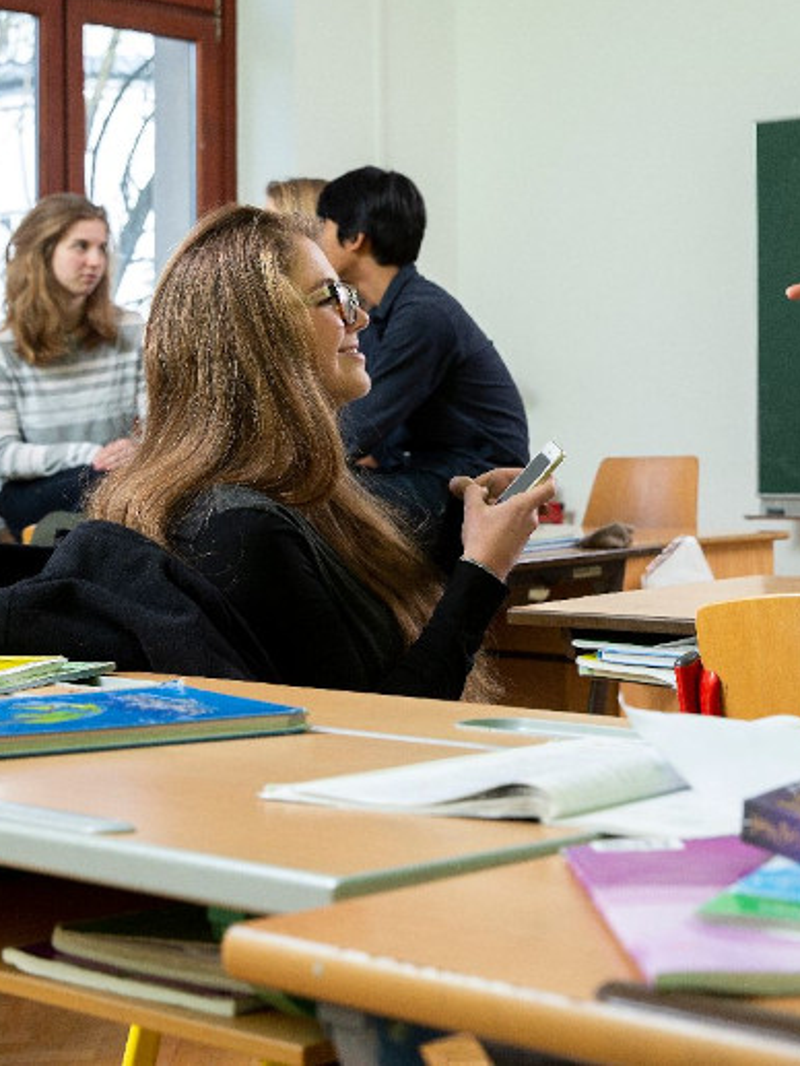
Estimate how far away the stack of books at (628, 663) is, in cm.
245.5
